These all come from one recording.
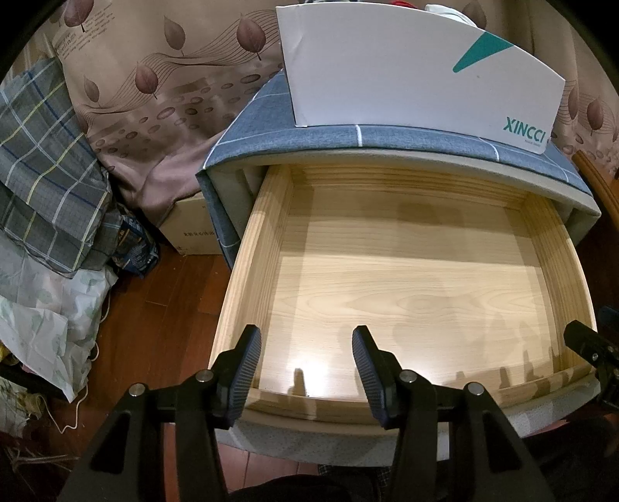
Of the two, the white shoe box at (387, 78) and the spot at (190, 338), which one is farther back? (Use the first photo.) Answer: Measured from the camera, the farther of the white shoe box at (387, 78) and the spot at (190, 338) is the spot at (190, 338).
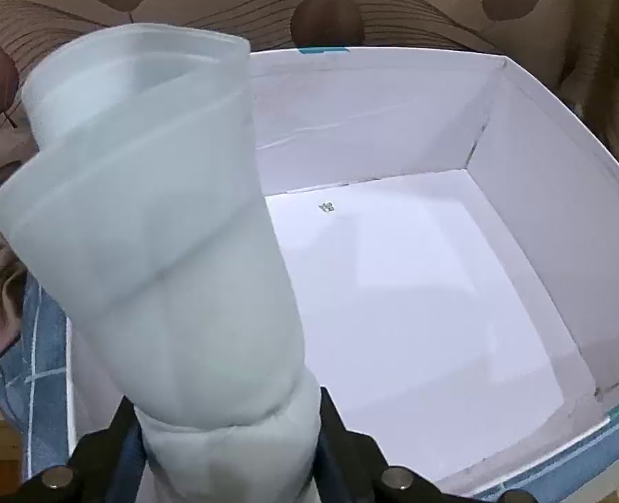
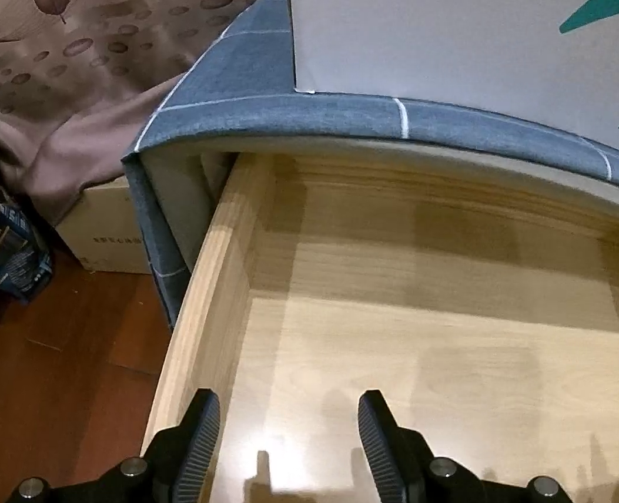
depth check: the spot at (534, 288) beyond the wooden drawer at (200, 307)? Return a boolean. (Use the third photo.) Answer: true
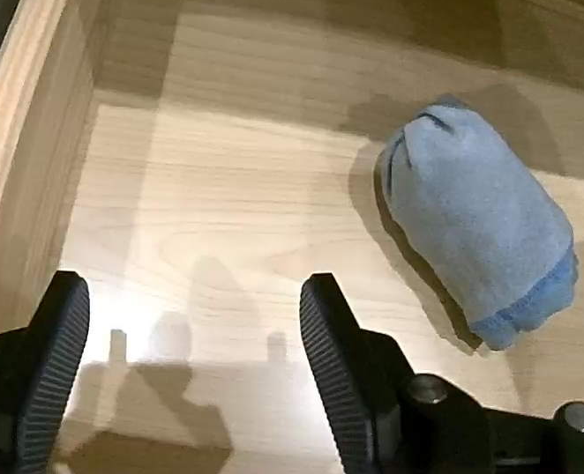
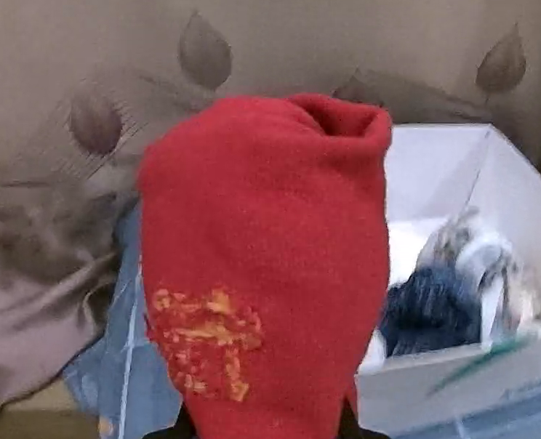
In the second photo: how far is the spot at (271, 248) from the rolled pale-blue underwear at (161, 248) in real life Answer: In the real scene, the rolled pale-blue underwear at (161, 248) and the spot at (271, 248) are separated by 2.5 cm, point to point.
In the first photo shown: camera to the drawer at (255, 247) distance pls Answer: Seen from the camera, the drawer at (255, 247) lies at a depth of 19.9 cm.
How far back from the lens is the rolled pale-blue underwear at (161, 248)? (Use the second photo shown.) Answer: The rolled pale-blue underwear at (161, 248) is at a depth of 6.7 cm.
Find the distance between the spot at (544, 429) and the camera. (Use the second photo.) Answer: The distance between the camera and the spot at (544, 429) comes out to 21.1 cm.
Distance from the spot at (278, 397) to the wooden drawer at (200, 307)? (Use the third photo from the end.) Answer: The distance of the wooden drawer at (200, 307) from the spot at (278, 397) is about 8.2 cm.
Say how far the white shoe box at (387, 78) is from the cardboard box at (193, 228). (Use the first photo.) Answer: The Euclidean distance from the white shoe box at (387, 78) to the cardboard box at (193, 228) measures 57.6 cm.
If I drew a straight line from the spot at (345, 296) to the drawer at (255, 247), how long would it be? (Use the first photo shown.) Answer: The 3D distance between the spot at (345, 296) and the drawer at (255, 247) comes to 10.4 cm.
